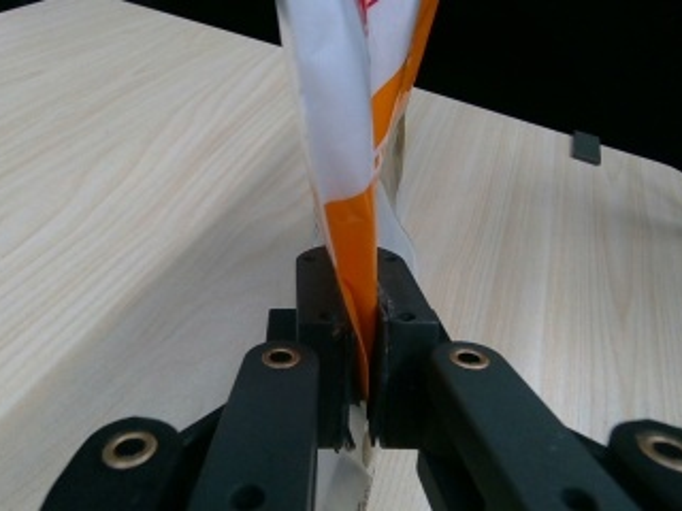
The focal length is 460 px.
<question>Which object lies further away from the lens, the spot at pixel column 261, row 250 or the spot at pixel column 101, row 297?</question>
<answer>The spot at pixel column 261, row 250 is deeper.</answer>
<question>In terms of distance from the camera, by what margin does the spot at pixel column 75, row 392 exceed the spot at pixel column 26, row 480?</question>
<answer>23 millimeters more distance.</answer>
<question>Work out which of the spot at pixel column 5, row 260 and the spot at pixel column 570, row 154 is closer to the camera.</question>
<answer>The spot at pixel column 5, row 260, by the look of it.</answer>
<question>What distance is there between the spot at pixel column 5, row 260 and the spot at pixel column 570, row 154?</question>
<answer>About 383 millimeters.</answer>
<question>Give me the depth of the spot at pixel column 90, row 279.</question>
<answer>About 204 millimeters.</answer>
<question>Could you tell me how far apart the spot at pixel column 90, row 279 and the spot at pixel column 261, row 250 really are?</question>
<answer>My estimate is 82 millimeters.</answer>
